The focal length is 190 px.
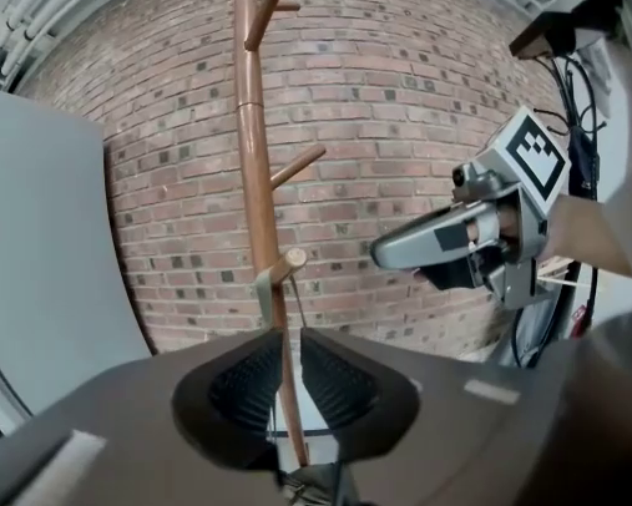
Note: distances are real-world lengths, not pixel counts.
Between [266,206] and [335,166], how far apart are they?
38.6cm

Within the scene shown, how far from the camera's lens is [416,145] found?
50.7 centimetres

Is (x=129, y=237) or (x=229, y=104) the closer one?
(x=229, y=104)

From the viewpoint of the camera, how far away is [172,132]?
41.7cm

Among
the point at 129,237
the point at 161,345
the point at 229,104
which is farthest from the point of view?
the point at 161,345

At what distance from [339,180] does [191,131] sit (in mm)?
479

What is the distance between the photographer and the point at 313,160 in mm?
219

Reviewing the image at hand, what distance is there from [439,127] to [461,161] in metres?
0.14

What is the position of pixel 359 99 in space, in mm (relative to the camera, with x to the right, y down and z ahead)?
(142, -452, 454)

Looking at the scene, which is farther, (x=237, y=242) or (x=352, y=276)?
(x=352, y=276)

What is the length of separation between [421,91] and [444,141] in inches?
7.14

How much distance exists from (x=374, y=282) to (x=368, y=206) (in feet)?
0.81

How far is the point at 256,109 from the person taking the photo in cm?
16.2

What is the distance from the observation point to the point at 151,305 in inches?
22.22

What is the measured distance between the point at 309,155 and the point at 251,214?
4.12 inches

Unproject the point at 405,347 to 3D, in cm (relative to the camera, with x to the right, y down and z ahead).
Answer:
(37.6, 39.0, 71.5)

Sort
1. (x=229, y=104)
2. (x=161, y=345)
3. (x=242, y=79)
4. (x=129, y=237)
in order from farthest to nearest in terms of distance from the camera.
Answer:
1. (x=161, y=345)
2. (x=129, y=237)
3. (x=229, y=104)
4. (x=242, y=79)

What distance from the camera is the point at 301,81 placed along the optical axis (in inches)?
16.66

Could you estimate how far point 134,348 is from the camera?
0.48 metres

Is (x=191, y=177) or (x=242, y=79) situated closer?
(x=242, y=79)

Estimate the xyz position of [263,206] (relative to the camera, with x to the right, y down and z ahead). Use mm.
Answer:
(-55, -50, 190)

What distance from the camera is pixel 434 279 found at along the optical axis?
0.601ft

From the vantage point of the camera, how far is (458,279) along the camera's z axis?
0.571ft
